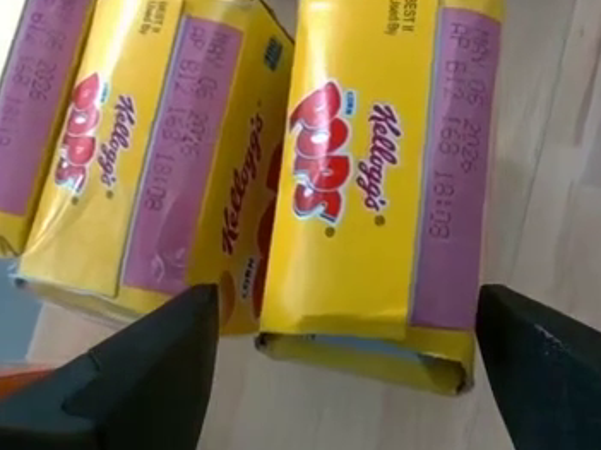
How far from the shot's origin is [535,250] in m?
0.341

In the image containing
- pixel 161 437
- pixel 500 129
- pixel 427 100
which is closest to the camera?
pixel 161 437

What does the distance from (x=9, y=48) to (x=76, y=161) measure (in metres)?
0.033

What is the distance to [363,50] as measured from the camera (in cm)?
10.1

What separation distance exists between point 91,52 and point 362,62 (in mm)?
62

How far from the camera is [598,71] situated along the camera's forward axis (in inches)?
13.53

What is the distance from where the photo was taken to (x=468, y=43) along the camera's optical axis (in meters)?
0.098

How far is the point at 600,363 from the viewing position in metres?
0.072

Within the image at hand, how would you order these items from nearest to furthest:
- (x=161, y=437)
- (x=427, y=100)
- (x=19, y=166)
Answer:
(x=161, y=437)
(x=427, y=100)
(x=19, y=166)

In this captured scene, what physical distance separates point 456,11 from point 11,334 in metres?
1.684

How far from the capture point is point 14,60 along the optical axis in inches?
4.84

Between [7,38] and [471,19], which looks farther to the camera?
[7,38]

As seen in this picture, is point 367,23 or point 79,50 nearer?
point 367,23

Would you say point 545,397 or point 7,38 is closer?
point 545,397

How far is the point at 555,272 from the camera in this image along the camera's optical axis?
1.101 feet

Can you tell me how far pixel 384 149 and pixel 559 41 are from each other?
155 mm

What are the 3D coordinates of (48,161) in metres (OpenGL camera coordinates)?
(-0.056, 0.014, -0.123)

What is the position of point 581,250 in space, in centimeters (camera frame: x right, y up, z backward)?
(17.0, -1.5, -33.3)

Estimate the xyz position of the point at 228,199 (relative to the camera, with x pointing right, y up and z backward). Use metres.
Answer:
(-0.015, 0.005, -0.115)

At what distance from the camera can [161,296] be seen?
4.25 inches

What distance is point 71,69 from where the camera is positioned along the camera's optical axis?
12.4 centimetres

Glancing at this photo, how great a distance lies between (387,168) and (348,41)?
2.6 cm
